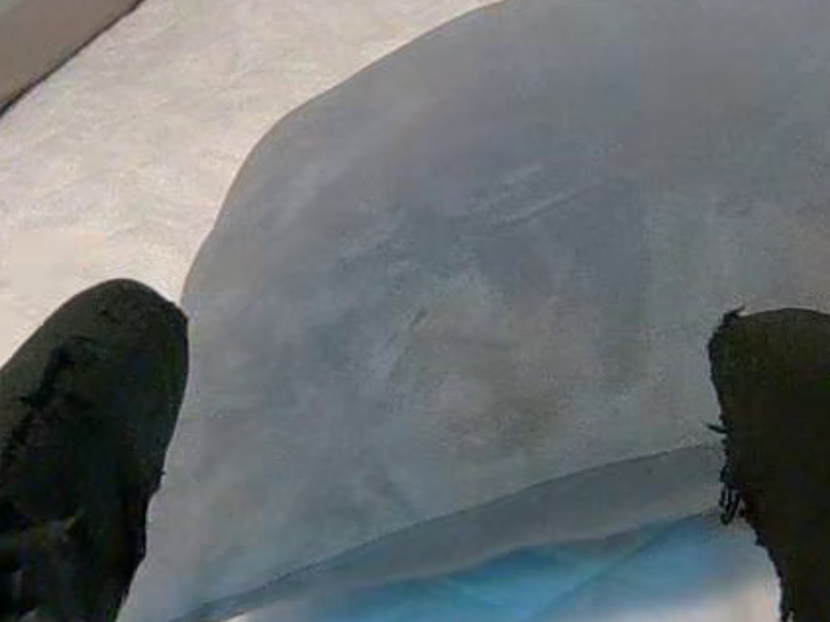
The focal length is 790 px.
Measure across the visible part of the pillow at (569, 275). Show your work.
Real span ~ 17.4 cm
Edges: (500, 5), (634, 525)
Span in pixels = sqrt((634 - 500)**2 + (525 - 5)**2) = 537 px
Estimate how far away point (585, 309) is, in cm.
19.7
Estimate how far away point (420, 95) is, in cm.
24.7
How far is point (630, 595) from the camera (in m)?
0.26
